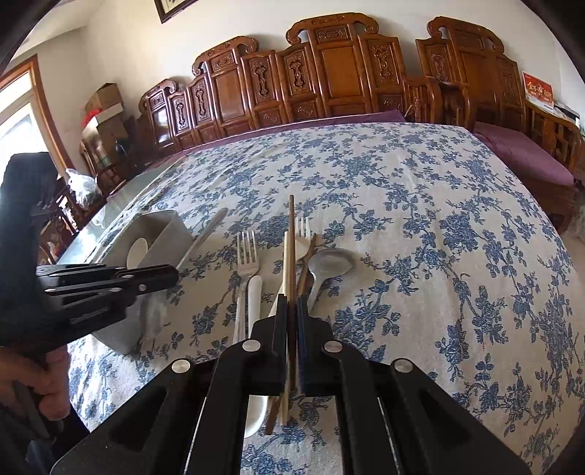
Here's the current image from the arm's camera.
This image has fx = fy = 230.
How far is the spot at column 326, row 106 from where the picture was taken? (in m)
About 1.07 m.

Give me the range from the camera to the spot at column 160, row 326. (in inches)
Close to 8 in.

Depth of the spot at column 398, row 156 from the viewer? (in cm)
It's 36 cm away.

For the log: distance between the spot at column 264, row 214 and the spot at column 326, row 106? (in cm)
Straight line: 107 cm.

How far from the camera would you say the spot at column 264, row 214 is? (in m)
0.32 m.

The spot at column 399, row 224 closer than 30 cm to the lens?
Yep.

